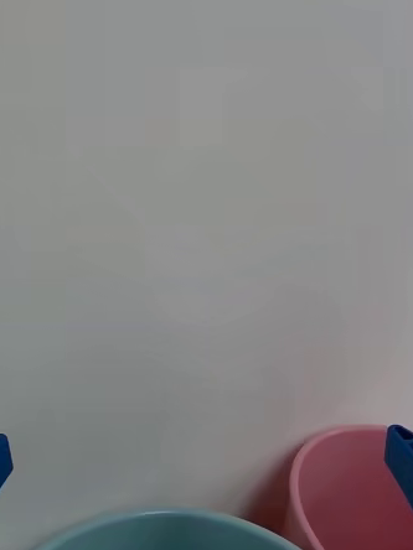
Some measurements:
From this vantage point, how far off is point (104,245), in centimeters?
18.4
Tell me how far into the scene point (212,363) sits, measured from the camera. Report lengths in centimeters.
23.6
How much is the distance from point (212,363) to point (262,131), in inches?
4.3
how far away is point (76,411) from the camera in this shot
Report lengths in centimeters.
19.7
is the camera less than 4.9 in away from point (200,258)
No.
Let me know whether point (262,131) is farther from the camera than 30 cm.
No.
